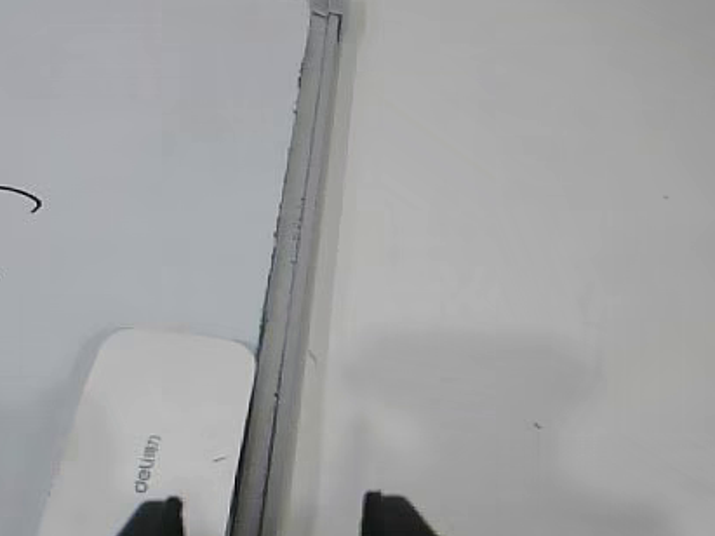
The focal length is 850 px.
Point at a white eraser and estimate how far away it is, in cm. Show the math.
Position in the image: (159, 427)
Edges: (59, 471), (229, 509)
Span in pixels = √((229 − 59)² + (509 − 471)²) = 174 px
Real span ≈ 6.1 cm
Distance from the camera = focal length × real span ÷ span in pixels = 850 × 6.1 ÷ 174 = 29.8 cm
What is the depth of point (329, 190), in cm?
43.8
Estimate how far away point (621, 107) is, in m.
0.487
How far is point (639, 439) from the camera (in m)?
0.363
